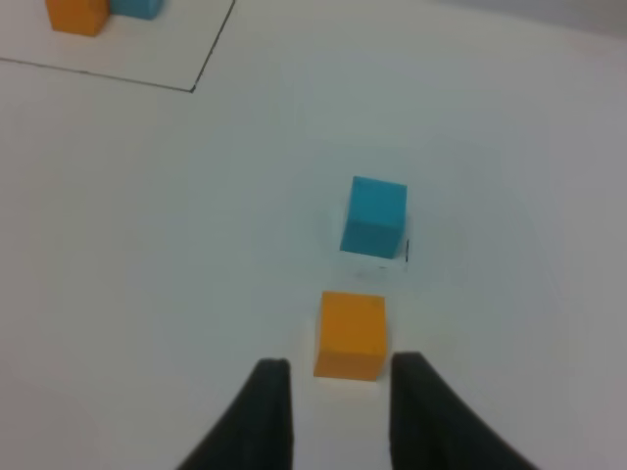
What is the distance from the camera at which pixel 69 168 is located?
0.46 metres

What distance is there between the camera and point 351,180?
487 millimetres

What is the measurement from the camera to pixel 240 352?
0.38 metres

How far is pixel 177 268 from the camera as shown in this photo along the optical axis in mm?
413

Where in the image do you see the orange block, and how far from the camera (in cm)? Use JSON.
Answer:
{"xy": [352, 336], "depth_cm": 35.0}

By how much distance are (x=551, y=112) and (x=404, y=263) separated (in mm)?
253

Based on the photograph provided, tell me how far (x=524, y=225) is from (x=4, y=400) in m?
0.38

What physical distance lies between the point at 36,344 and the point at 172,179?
158mm

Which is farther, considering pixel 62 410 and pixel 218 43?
pixel 218 43

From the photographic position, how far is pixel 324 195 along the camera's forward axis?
0.47 metres

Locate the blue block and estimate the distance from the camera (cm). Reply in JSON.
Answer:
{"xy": [374, 218], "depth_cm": 41.1}

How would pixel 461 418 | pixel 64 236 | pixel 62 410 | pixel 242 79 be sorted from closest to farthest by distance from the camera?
1. pixel 461 418
2. pixel 62 410
3. pixel 64 236
4. pixel 242 79

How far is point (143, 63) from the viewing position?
549 millimetres

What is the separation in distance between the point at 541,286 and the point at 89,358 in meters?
0.32

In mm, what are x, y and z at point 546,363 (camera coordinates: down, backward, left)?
(86, -403, -154)

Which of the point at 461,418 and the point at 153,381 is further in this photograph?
the point at 153,381

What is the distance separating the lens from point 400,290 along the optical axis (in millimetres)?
425

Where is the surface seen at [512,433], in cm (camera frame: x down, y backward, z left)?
(12.1, -36.8, -12.1)

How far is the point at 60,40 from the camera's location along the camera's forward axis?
0.55 m
